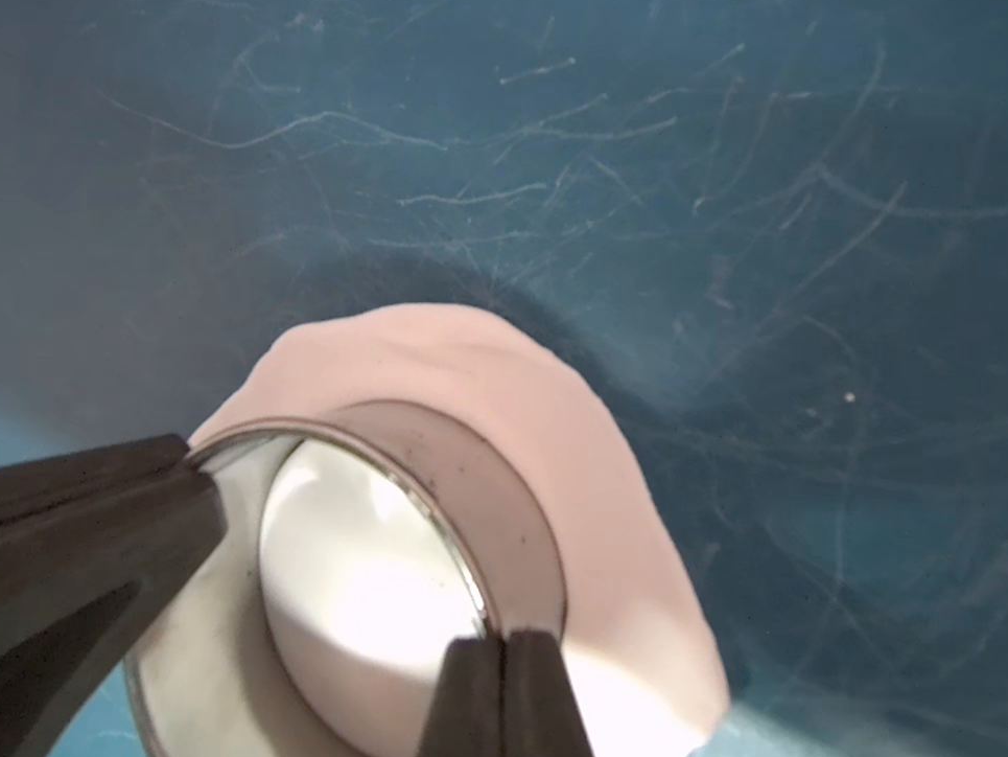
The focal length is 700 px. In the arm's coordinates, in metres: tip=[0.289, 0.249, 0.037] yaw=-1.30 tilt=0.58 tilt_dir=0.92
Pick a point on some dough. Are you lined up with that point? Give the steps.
Dough: at (613, 499)
Going straight down, the gripper lands at: (538, 632)
Offset right in the picture ~ 0.010 m
Offset up in the picture ~ 0.018 m
Picture right, in the arm's axes = (cos(yaw), sin(yaw)) = (cos(-1.30), sin(-1.30)) = (0.267, -0.964)
Picture up, in the arm's axes = (-sin(yaw), cos(yaw)) = (0.964, 0.267)
Move = offset right * picture right + offset up * picture up = 0.010 * (0.267, -0.964) + 0.018 * (0.964, 0.267) = (0.020, -0.005) m
Target = tip + move = (0.289, 0.249) + (0.020, -0.005) = (0.309, 0.244) m
Length of the move = sqrt(0.020**2 + (-0.005)**2) = 0.021 m
Lined up (within 0.02 m)? 0.021 >= 0.02, so no
